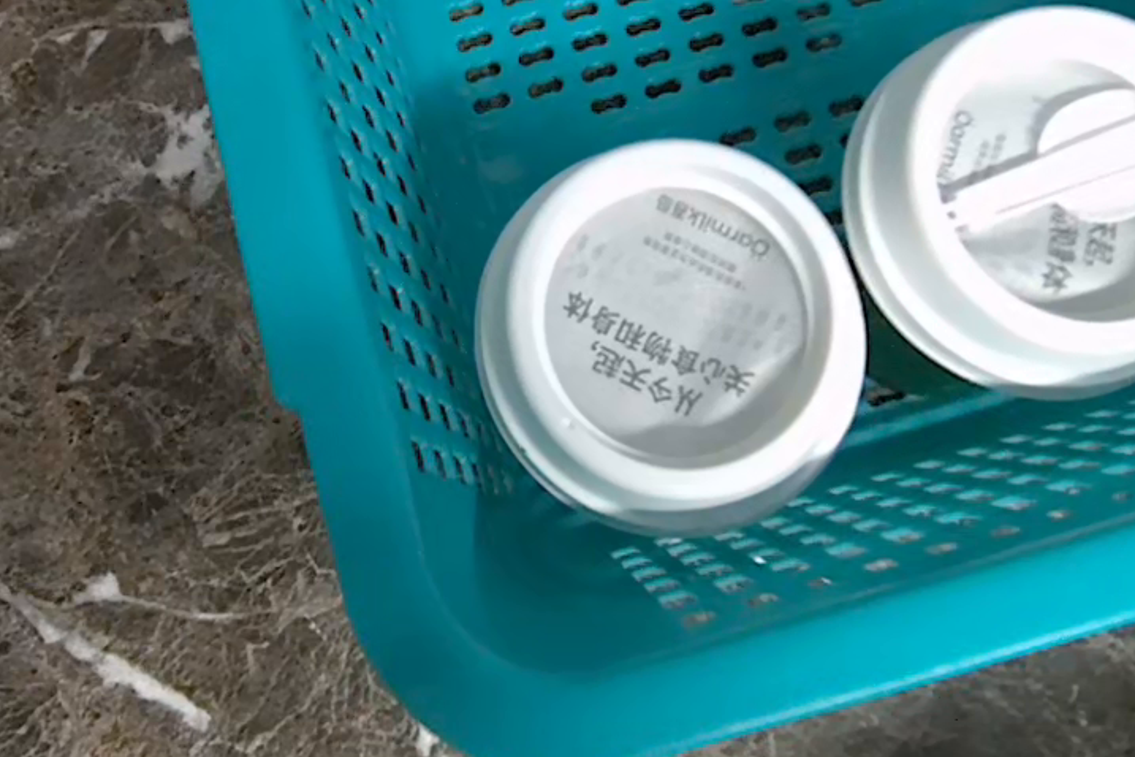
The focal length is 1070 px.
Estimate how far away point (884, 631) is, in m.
0.157
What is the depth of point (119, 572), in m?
0.269
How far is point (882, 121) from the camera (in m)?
0.205
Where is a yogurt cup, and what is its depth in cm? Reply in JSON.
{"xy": [668, 315], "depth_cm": 20.4}
